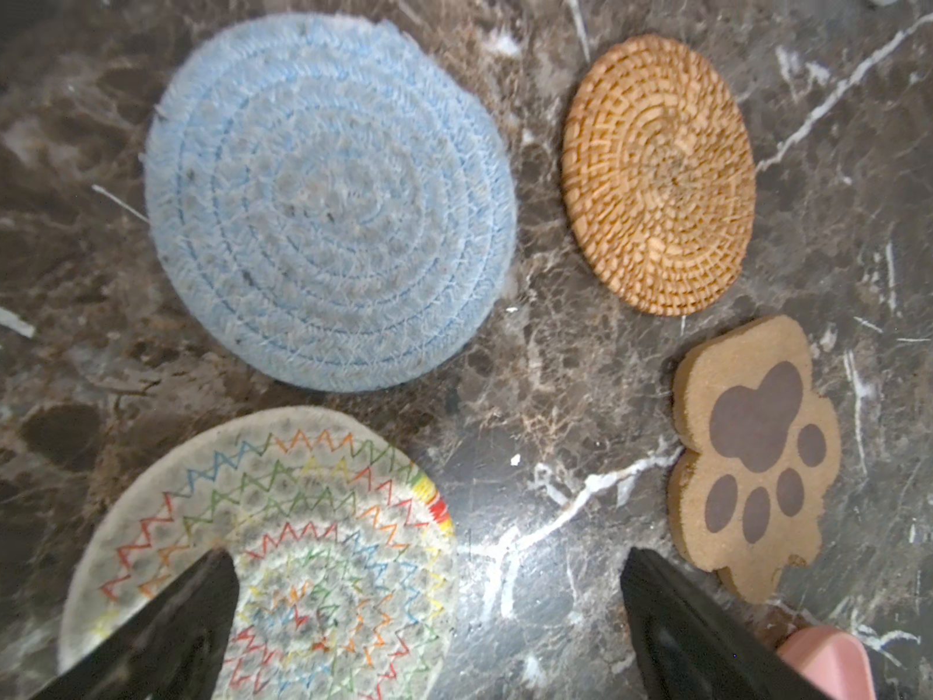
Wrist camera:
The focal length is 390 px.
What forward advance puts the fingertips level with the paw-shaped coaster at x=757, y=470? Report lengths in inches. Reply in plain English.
3.0 in along the approach axis.
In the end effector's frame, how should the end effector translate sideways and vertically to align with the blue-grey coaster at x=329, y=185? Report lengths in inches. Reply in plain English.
In the tool frame, pointing the fingers straight at the blue-grey coaster at x=329, y=185 calls for a shift of 1.2 in to the left and 3.0 in up.
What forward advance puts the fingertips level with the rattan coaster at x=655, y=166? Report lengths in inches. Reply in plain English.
4.5 in along the approach axis.
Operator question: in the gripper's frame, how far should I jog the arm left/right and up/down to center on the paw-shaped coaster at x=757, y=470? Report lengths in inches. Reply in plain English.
In the end effector's frame, pointing the fingers straight at the paw-shaped coaster at x=757, y=470 calls for a shift of 6.0 in to the right and 1.6 in down.
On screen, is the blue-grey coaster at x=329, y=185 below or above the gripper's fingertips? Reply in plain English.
The blue-grey coaster at x=329, y=185 appears above the gripper's fingertips in the image.
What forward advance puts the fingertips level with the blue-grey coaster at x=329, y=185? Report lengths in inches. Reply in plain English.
2.4 in along the approach axis.
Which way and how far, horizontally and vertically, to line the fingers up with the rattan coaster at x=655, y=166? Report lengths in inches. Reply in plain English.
Slide 3.6 in to the right and 3.1 in up.
